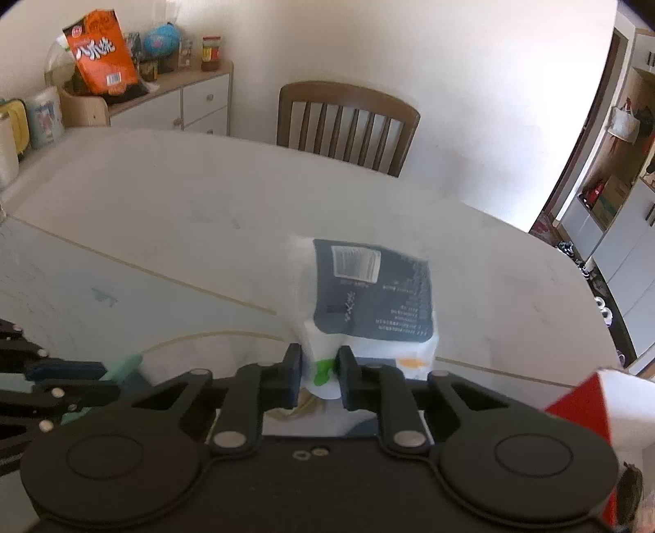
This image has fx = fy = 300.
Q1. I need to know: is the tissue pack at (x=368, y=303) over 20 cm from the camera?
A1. No

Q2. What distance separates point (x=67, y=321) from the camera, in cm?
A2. 19.2 cm

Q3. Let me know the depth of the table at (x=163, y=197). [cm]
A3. 32.6 cm

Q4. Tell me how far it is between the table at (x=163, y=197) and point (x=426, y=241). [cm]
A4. 32.0 cm

